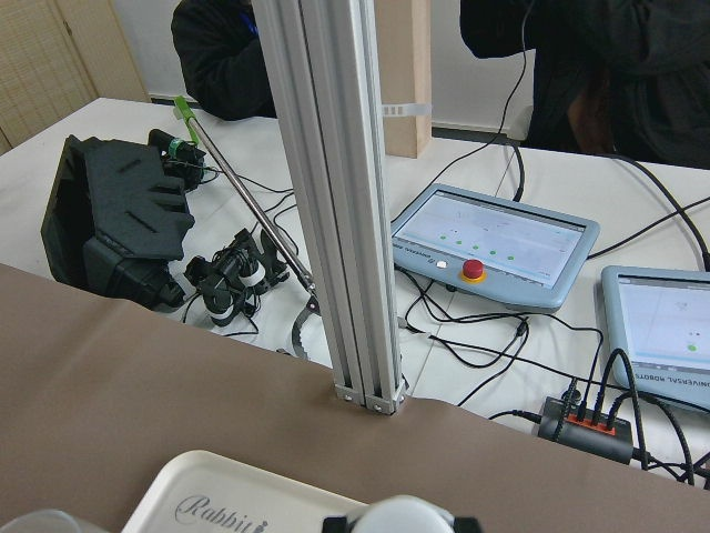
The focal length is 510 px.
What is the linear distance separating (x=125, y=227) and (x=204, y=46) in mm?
730

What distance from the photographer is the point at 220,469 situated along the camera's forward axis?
19.34 inches

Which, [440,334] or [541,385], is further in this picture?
[440,334]

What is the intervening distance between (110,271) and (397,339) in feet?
1.57

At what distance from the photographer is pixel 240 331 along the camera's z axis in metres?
0.76

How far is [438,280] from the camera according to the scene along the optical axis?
2.598 ft

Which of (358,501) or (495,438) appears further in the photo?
(495,438)

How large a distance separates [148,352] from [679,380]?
2.053ft

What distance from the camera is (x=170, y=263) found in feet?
2.94

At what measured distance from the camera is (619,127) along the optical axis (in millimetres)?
1176

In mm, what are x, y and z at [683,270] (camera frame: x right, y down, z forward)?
(462, 8, 722)

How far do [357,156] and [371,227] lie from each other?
0.06 metres

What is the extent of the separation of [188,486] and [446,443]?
24.7cm

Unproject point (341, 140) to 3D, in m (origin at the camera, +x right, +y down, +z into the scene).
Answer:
(-0.010, -0.079, 0.326)

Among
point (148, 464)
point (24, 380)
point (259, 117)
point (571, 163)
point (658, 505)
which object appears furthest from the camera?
point (259, 117)

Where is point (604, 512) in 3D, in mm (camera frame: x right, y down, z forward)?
(207, 207, 428)

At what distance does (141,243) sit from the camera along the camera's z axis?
0.76m

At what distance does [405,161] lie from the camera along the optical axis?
1.08 meters

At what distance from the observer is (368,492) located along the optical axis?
0.46 m

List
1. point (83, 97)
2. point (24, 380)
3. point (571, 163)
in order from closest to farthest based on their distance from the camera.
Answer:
point (24, 380) < point (571, 163) < point (83, 97)

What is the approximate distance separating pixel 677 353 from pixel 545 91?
2.759ft

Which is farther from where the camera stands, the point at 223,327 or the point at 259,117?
the point at 259,117

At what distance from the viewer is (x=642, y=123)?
113.7 cm
